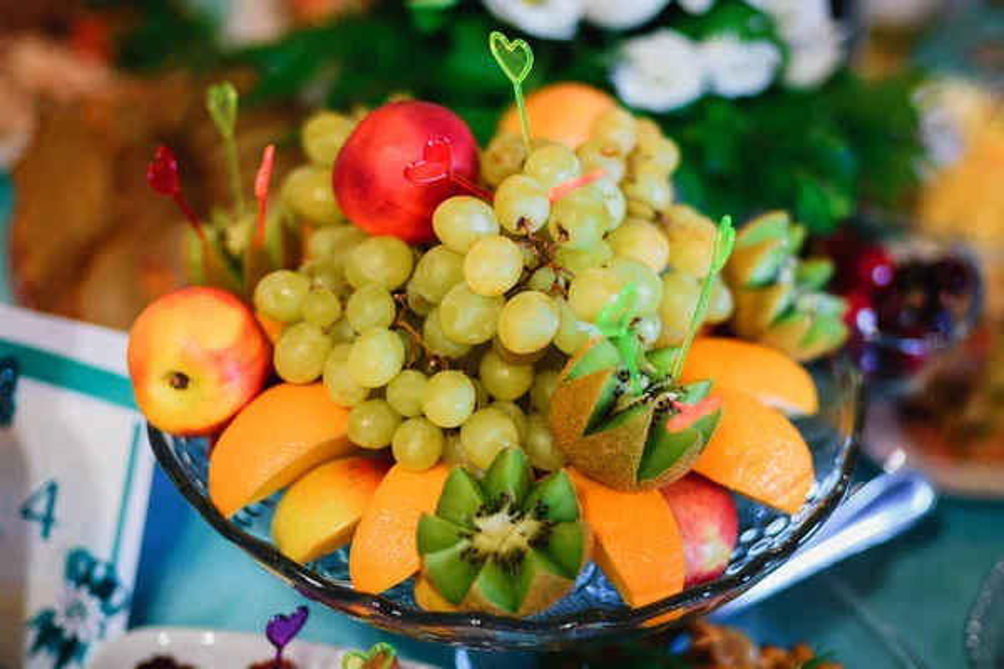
Side to side, the width of the dark red object near <399, 158> is about 5.7 cm.
The distance from the green plastic pick near <713, 270> to the glass pedestal bowl near <591, 587> is 12.9 cm.
The span of the kiwi slice near <504, 539> from edge to edge is 5.1 cm.
The fruit platter is approximately 27.3 cm in width.
